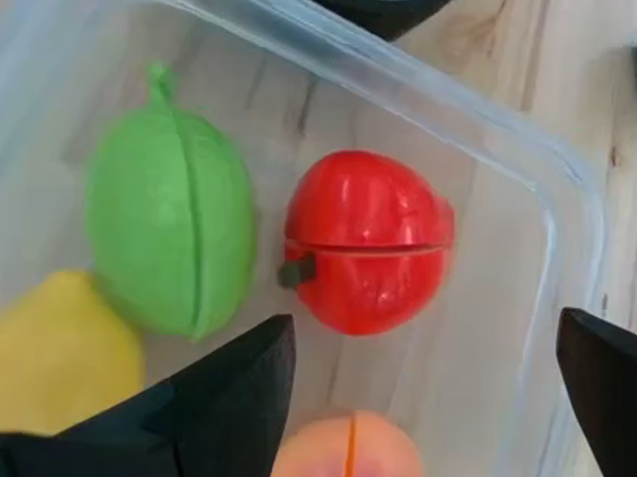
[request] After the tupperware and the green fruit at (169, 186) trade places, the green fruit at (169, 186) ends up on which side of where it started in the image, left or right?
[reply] right
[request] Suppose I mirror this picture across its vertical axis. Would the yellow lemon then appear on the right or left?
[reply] right
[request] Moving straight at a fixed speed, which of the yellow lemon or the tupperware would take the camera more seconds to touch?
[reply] the tupperware
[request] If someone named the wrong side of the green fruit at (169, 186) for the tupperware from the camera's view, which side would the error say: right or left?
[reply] left
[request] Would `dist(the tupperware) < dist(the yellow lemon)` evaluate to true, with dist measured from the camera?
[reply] no
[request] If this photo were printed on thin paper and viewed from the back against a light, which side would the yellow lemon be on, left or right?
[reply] right
